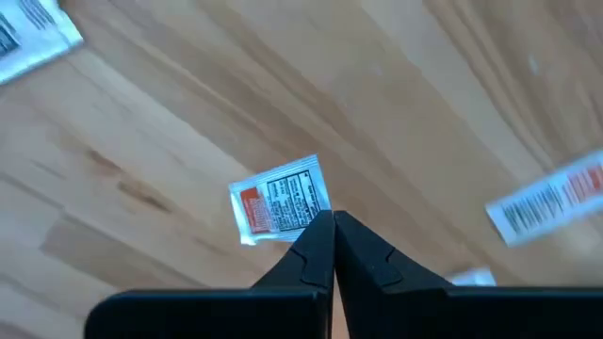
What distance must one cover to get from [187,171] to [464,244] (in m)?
0.156

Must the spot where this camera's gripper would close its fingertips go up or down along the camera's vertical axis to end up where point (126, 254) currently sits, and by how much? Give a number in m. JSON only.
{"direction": "down", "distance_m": 0.032}

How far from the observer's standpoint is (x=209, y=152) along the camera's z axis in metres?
0.147

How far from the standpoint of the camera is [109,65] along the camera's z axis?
129 millimetres

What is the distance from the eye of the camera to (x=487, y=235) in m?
0.168

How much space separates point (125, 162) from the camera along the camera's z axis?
0.497 ft

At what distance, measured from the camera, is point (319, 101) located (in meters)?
0.134

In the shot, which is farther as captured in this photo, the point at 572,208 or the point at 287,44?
the point at 572,208

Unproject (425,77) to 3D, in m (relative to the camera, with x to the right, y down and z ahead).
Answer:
(0.050, -0.039, 0.128)

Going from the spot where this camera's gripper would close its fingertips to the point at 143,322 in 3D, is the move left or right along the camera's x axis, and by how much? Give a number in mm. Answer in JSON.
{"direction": "left", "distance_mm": 30}

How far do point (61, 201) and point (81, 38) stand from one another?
0.091m

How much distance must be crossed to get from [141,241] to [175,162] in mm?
61

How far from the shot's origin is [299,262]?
68mm

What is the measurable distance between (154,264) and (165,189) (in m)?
0.058

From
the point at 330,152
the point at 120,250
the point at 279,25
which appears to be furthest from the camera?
the point at 120,250

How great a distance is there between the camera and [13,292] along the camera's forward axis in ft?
0.660

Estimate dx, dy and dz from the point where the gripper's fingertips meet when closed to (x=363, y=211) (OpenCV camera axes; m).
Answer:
(0.019, 0.003, 0.053)

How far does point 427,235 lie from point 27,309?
0.271m

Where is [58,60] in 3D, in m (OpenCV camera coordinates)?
(-0.106, -0.047, 0.128)

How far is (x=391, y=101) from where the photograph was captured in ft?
0.437

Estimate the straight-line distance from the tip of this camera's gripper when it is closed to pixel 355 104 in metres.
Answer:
0.055

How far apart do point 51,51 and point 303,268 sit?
0.466ft

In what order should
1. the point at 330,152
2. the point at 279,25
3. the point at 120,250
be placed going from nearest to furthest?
the point at 279,25
the point at 330,152
the point at 120,250

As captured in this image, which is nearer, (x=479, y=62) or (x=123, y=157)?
(x=479, y=62)

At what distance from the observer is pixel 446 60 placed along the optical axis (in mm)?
124

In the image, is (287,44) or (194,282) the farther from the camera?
(194,282)

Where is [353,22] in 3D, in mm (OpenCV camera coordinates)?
(18, -58, 119)
